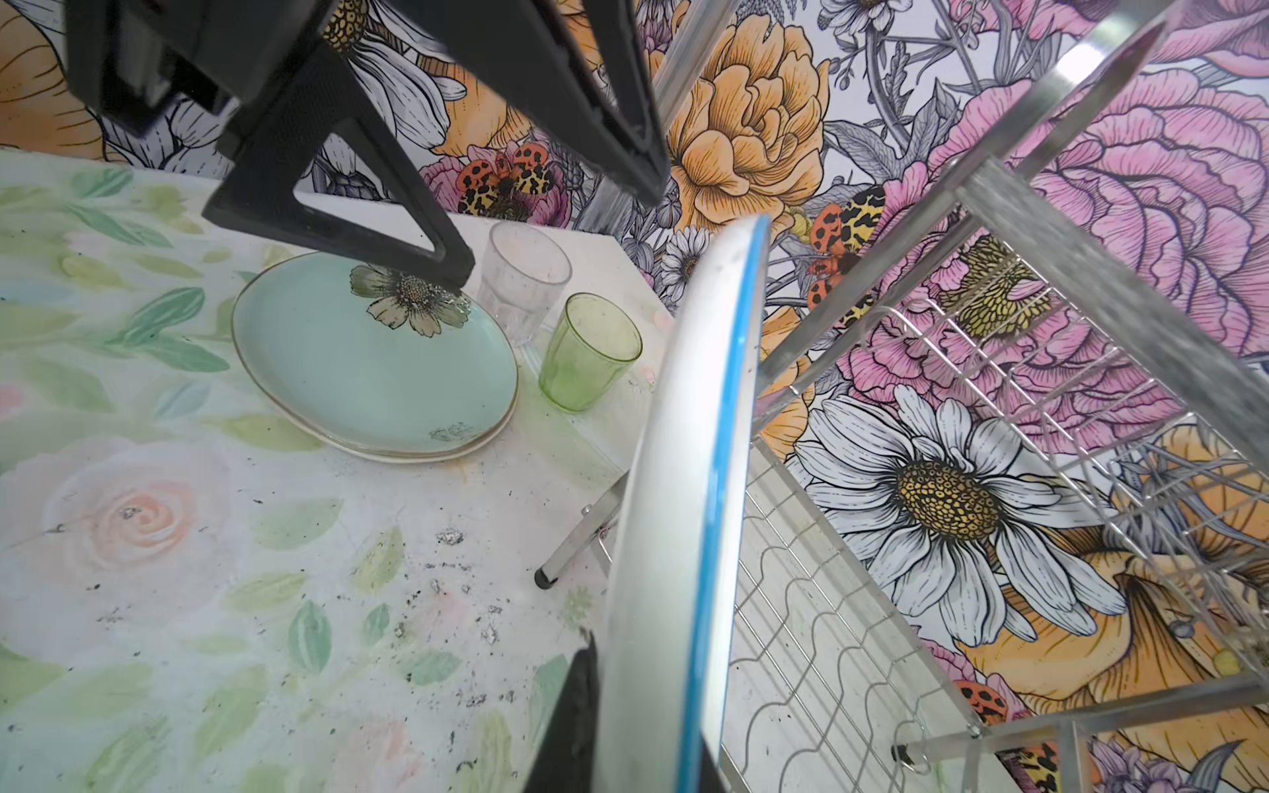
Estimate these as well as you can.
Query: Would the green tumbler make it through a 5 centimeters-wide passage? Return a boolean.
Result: False
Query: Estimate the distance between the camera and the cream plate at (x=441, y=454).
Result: Around 32.5 centimeters.
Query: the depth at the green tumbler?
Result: Around 38.8 centimeters.
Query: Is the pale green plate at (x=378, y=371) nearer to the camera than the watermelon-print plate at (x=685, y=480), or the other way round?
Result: The watermelon-print plate.
